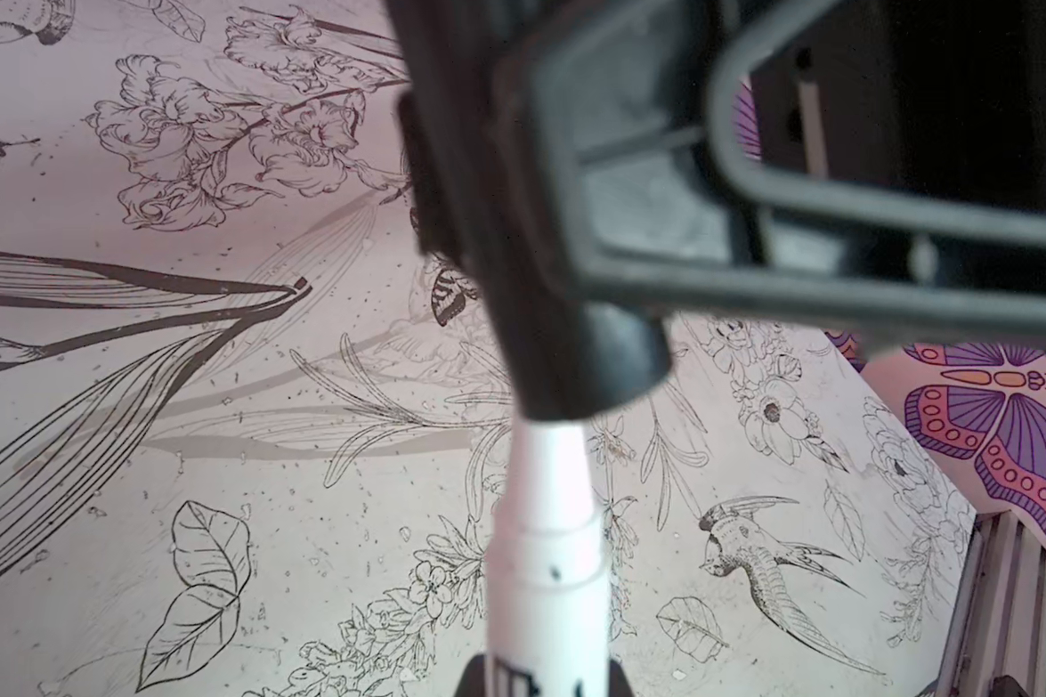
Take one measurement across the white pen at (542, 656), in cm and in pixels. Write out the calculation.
Real size ≈ 1.3 cm
Edges: (487, 656), (608, 656)
Size in pixels = 608 - 487 = 121 px
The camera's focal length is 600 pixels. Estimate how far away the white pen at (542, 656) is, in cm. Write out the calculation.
Distance from the camera = focal length * real size / size in pixels = 600 * 1.3 / 121 = 6.4 cm
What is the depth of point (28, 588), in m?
0.212
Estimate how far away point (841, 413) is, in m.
0.550
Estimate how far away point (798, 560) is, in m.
0.417
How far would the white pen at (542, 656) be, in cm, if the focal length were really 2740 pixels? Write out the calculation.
Distance from the camera = focal length * real size / size in pixels = 2740 * 1.3 / 121 = 29.4 cm
